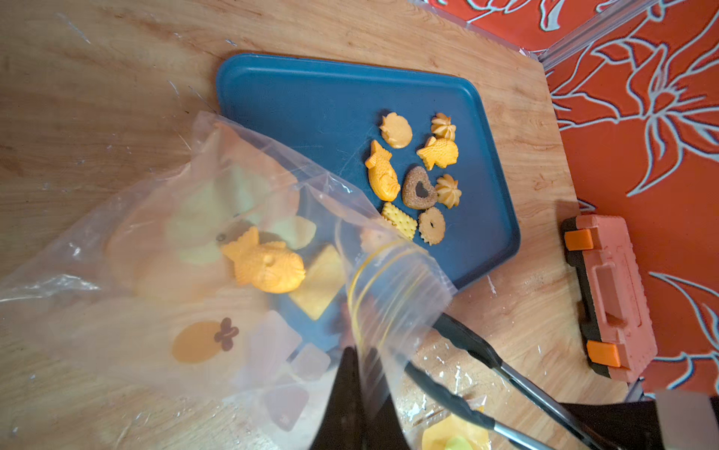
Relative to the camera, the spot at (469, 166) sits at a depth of 37.6 cm.
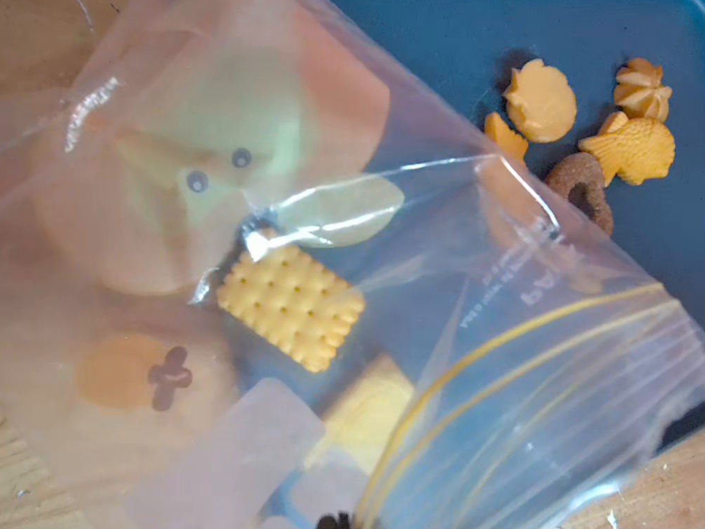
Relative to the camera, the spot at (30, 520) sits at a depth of 15.9 cm.
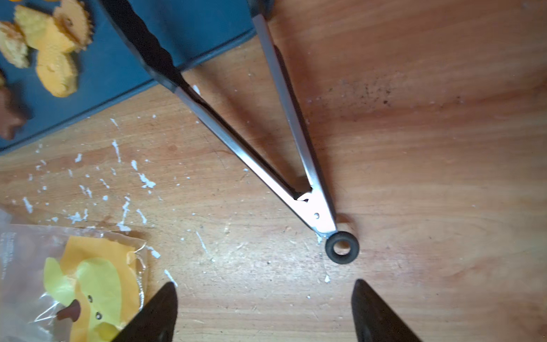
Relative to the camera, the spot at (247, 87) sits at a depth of 18.6 cm.
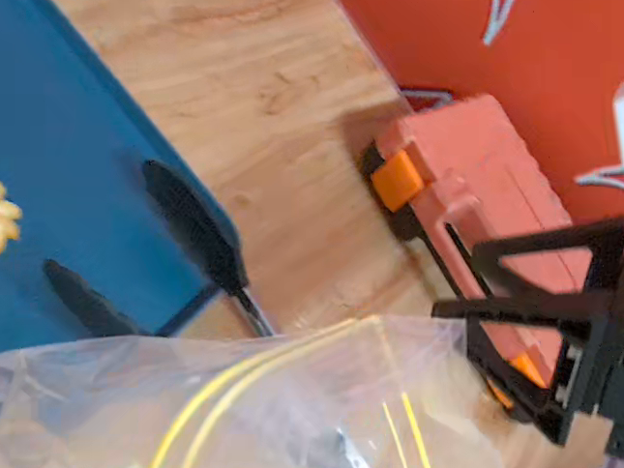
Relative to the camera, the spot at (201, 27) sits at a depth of 55.0 cm.
